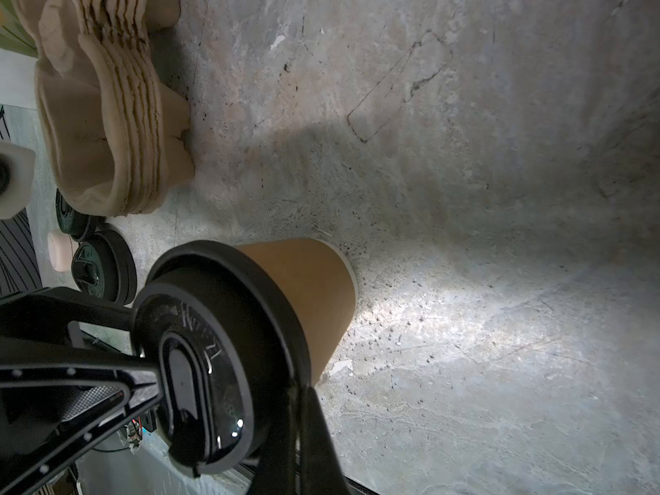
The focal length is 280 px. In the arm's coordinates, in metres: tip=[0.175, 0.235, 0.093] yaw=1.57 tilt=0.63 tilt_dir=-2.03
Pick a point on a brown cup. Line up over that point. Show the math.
Brown cup: pixel (325, 308)
Going straight down, the gripper lands at: (320, 372)
Gap right in the picture ≈ -0.009 m
Gap up in the picture ≈ 0.014 m
Picture right, in the arm's axes = (cos(yaw), sin(yaw)) = (cos(1.57), sin(1.57)) = (0.001, 1.000)
Picture up, in the arm's axes = (-sin(yaw), cos(yaw)) = (-1.000, 0.001)
Move = gap right · picture right + gap up · picture up = -0.009 · (0.001, 1.000) + 0.014 · (-1.000, 0.001) = (-0.014, -0.009) m
New position = tip + move = (0.175, 0.235) + (-0.014, -0.009) = (0.161, 0.226) m
Distance to move = √((-0.014)² + (-0.009)²) = 0.017 m
Already lined up (within 0.02 m)? 0.017 < 0.02, so yes
